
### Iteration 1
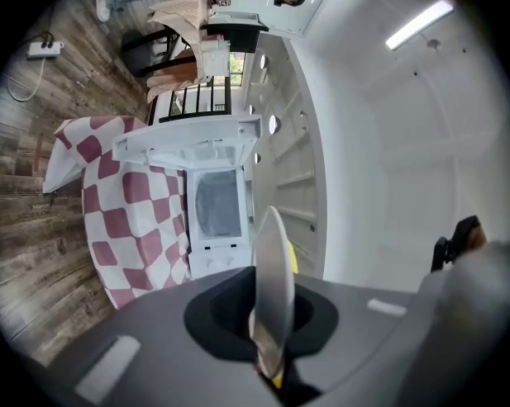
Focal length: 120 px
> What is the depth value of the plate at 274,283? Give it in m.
0.080 m
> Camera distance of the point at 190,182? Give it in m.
0.466 m
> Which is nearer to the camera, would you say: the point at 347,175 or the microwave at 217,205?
the microwave at 217,205

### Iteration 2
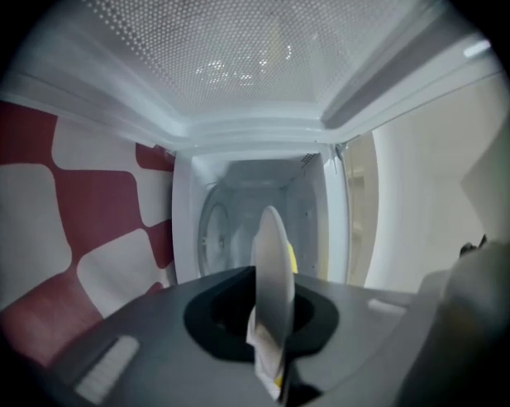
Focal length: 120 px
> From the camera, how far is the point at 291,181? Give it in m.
0.303 m
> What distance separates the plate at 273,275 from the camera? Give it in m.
0.082 m
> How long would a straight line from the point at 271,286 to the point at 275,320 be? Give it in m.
0.024 m
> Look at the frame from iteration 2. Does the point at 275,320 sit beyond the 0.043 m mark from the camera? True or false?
true
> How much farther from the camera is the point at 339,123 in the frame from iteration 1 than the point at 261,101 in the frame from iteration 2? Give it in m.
1.419 m
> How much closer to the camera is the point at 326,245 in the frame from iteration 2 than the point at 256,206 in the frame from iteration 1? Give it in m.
5.579 m
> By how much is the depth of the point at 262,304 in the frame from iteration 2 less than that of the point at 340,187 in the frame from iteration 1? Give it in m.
1.477 m
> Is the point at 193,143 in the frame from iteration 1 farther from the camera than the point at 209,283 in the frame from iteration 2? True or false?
true
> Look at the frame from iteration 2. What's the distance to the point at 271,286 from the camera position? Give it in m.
0.079 m
